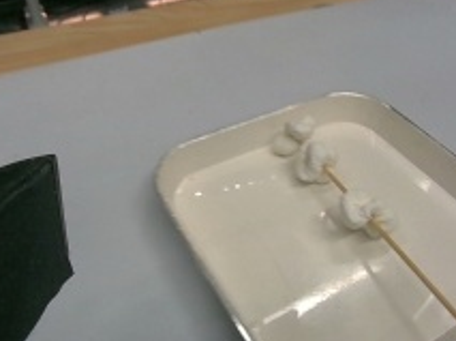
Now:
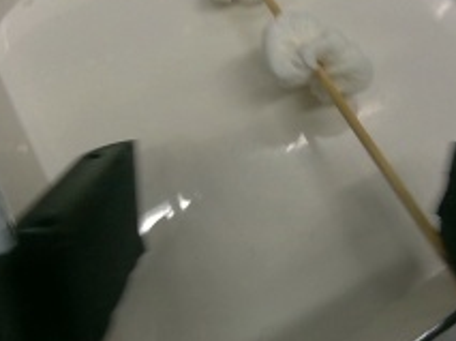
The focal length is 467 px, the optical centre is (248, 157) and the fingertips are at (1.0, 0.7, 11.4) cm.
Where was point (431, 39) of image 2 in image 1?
[424, 203]
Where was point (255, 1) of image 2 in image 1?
[325, 182]
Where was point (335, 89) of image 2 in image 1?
[382, 229]
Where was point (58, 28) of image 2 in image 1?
[210, 193]
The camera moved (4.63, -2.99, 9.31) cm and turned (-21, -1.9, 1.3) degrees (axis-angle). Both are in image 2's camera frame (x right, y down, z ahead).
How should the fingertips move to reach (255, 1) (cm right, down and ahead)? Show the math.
In image 1: (325, 182)
Lens distortion: small
Corrected for the turn = (325, 182) rotated by (21, 1.9, -1.3) degrees = (344, 3)
Disparity in x = 344 - 255 = 89 px
Pixels from centre = 344 - 248 = 96 px
Depth = (focal length · move right - pixels from centre · move ahead) / disparity = (467 · 4.63 - 96 · 9.31) / 89 = (2162.21 - 893.76) / 89 = 1268.45 / 89 = 14.3 cm
Right of the camera = (x - centre x) · depth / focal length = (255 - 248) · 14.3 / 467 = 0.2 cm
Down from the camera = (y - centre y) · depth / focal length = (1 - 157) · 14.3 / 467 = -4.8 cm
Offset = (right, down, depth) - fingertips = (0.2, -4.8, 14.3) - (1.0, 0.7, 11.4) = (-0.8, -5.5, 2.9) cm
Between the fingers? no
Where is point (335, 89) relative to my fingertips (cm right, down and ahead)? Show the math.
In image 1: (382, 229)
Lens distortion: small
Corrected for the turn = (382, 229) rotated by (21, 1.9, -1.3) degrees = (401, 52)
Disparity in x = 401 - 335 = 66 px
Pixels from centre = 401 - 248 = 153 px
Depth = (focal length · move right - pixels from centre · move ahead) / disparity = (467 · 4.63 - 153 · 9.31) / 66 = (2162.21 - 1424.43) / 66 = 737.78 / 66 = 11.2 cm
Right of the camera = (x - centre x) · depth / focal length = (335 - 248) · 11.2 / 467 = 2.1 cm
Down from the camera = (y - centre y) · depth / focal length = (89 - 157) · 11.2 / 467 = -1.6 cm
Offset = (right, down, depth) - fingertips = (2.1, -1.6, 11.2) - (1.0, 0.7, 11.4) = (1.1, -2.3, -0.2) cm
Between the fingers? no
